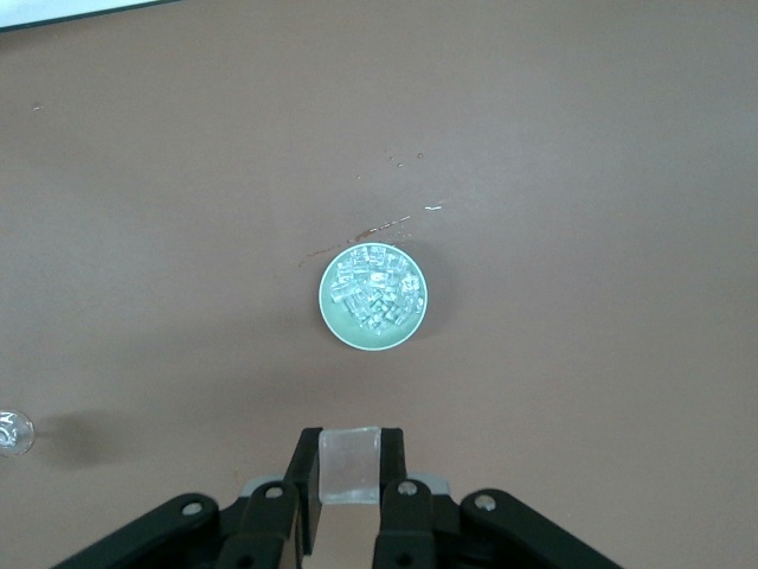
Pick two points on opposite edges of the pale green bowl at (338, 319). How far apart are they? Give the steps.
Actual span ≈ 13.5 cm
Edge pixels: (335, 258), (411, 334)
Span in pixels = sqrt((411 - 335)^2 + (334 - 258)^2) = 107 px
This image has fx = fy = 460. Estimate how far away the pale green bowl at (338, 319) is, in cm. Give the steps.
Distance = focal length * actual span / span in pixels = 460 * 13.5 / 107 = 58.0 cm
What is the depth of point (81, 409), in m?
0.645
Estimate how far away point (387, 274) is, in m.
0.582
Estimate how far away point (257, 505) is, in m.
0.111
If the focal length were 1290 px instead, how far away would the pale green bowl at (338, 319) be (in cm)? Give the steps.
Distance = focal length * actual span / span in pixels = 1290 * 13.5 / 107 = 162.8 cm
